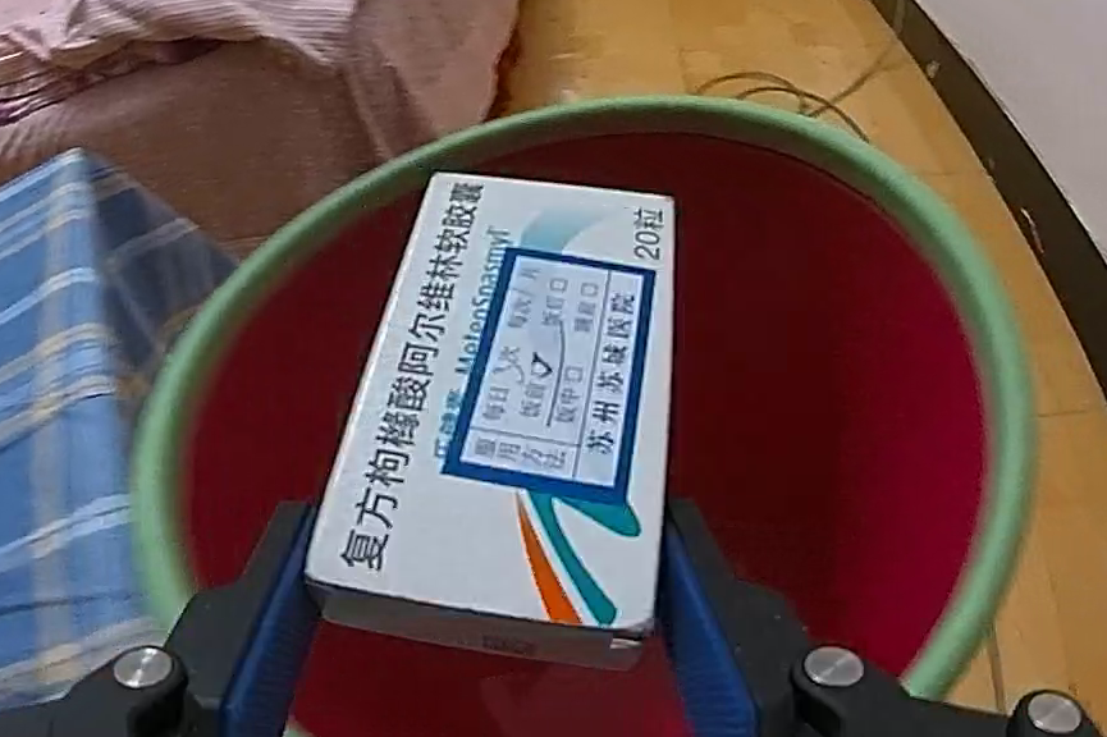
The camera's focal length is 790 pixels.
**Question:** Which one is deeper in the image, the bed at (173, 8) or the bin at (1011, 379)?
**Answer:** bed

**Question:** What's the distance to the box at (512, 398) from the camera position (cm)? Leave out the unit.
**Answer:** 12.1

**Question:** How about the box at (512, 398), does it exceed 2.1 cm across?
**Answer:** Yes.

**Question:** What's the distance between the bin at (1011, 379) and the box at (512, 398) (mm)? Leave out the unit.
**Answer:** 136

